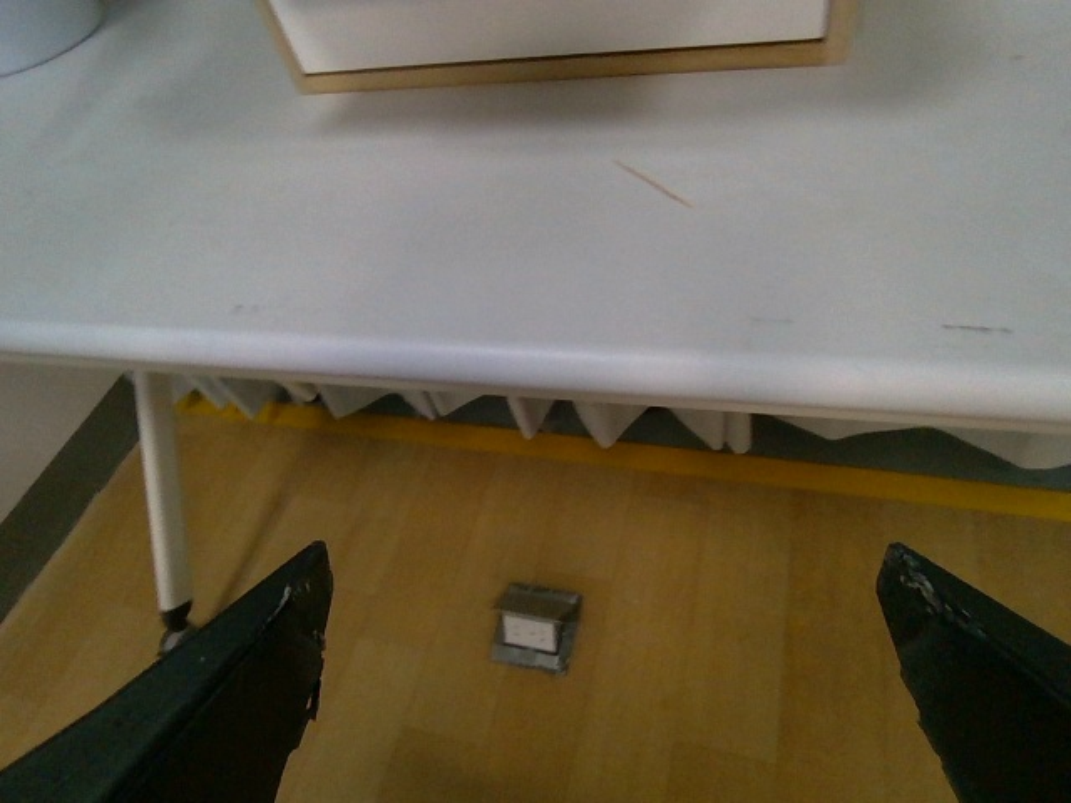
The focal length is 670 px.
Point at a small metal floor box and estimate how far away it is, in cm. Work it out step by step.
Location: (536, 628)
Opposite edges: (499, 621), (575, 634)
Size in pixels = √((575 − 499)² + (634 − 621)²) = 77 px
True size ≈ 10.5 cm
Depth = focal length × true size ÷ size in pixels = 670 × 10.5 ÷ 77 = 91.4 cm
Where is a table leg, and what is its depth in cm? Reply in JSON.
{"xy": [161, 504], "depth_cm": 75.6}
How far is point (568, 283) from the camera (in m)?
0.303
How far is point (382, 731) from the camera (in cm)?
89.9
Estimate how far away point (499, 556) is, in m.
0.971
